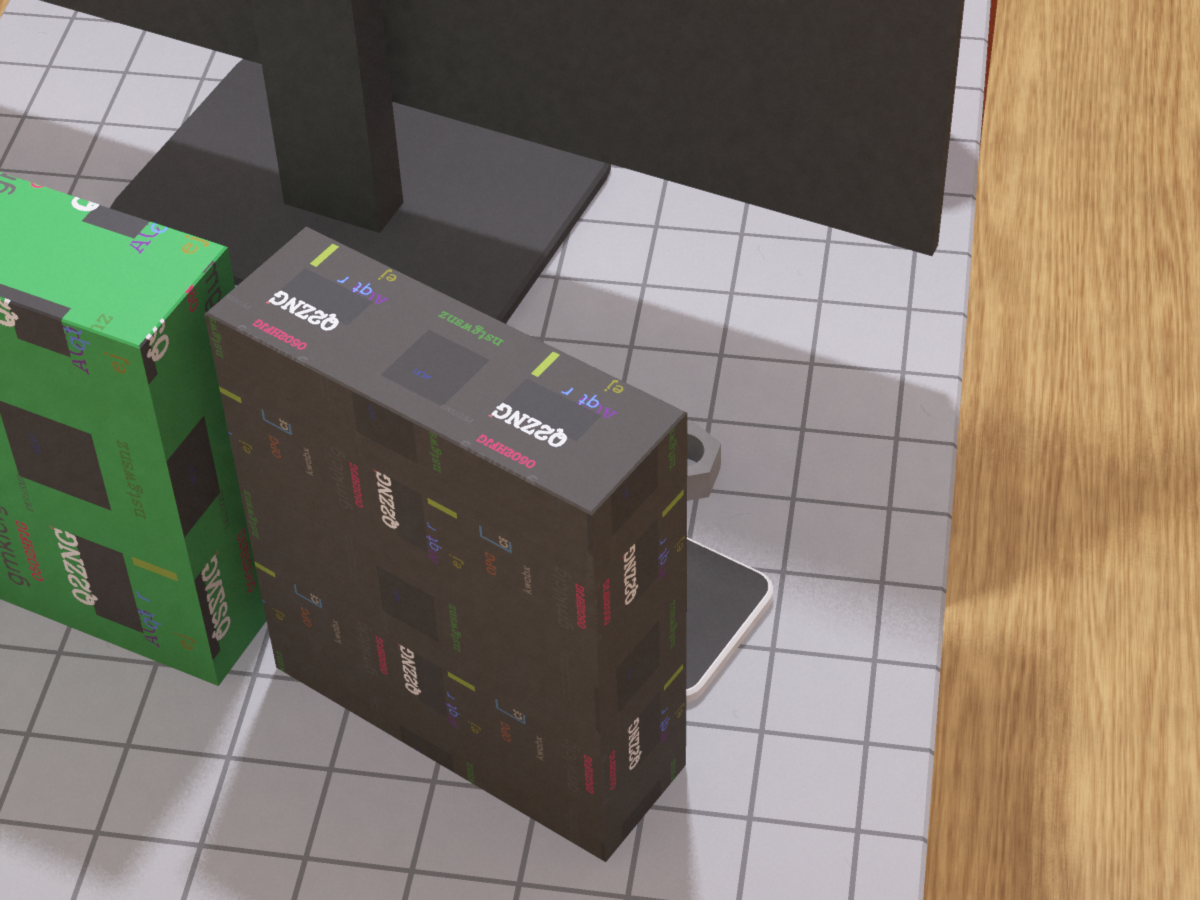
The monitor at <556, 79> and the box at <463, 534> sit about 321 mm from each other.
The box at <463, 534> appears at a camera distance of 853 mm.
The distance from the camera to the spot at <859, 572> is 1047 mm.
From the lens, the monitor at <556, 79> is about 1102 mm away.
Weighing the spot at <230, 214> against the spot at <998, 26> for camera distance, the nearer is the spot at <230, 214>.
